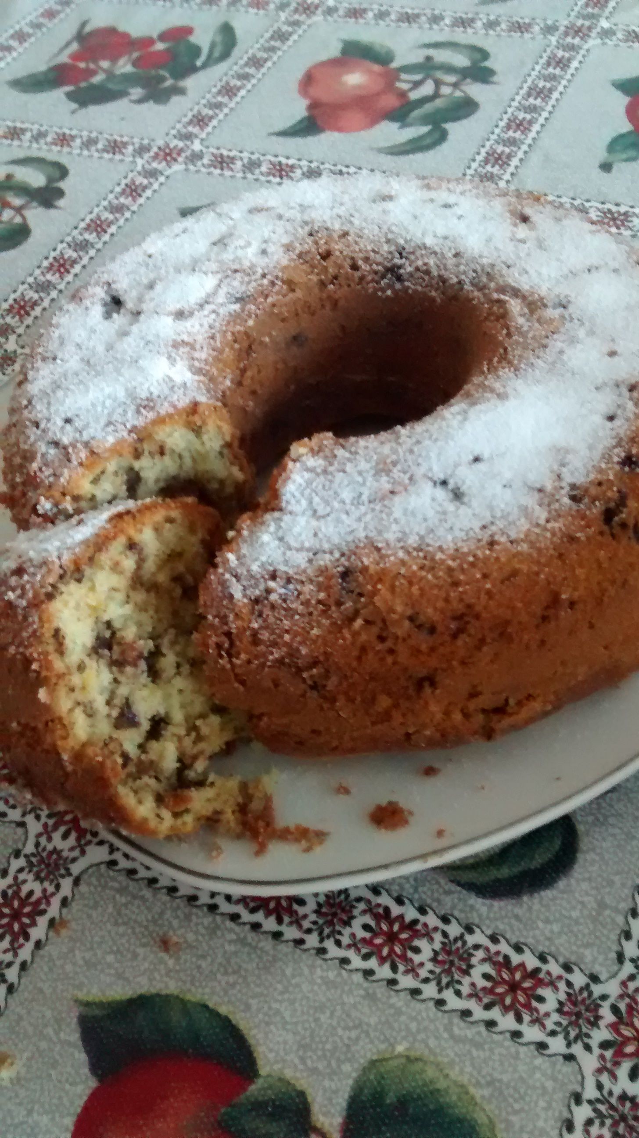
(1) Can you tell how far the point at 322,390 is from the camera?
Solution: 45.6 cm
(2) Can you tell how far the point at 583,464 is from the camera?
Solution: 36.9 cm
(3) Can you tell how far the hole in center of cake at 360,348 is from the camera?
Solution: 45.1 cm
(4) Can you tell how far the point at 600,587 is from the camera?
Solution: 36.1 cm
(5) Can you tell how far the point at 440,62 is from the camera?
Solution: 59.7 cm
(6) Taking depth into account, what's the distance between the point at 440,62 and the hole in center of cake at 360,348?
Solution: 20.4 cm
